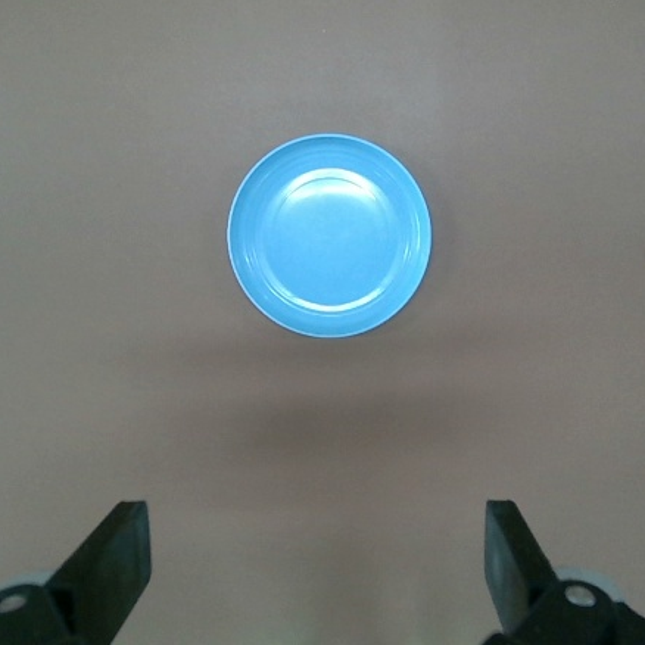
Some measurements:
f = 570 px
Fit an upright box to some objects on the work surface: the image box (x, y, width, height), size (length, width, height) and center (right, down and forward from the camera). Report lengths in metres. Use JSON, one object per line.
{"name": "blue plate", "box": [227, 134, 204, 203], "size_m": [0.192, 0.191, 0.020], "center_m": [0.007, -0.084, 0.564]}

